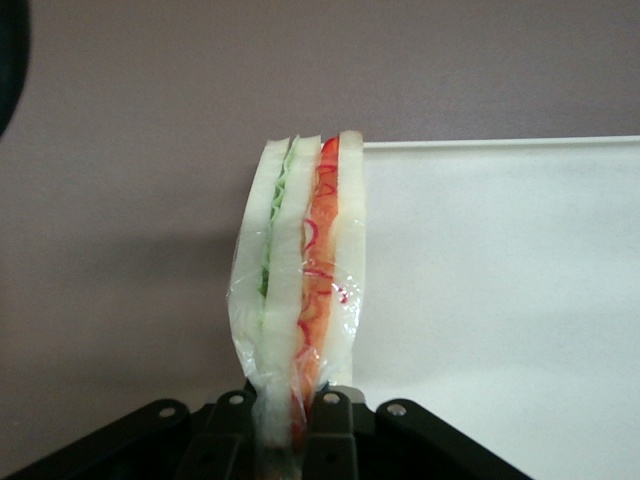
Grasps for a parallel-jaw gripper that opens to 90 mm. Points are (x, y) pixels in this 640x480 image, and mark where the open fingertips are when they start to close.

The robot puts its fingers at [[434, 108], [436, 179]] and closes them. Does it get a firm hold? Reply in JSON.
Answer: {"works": true}

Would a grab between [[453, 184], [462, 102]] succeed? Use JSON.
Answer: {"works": true}

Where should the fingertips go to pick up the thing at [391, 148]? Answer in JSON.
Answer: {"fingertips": [[440, 165], [441, 123]]}

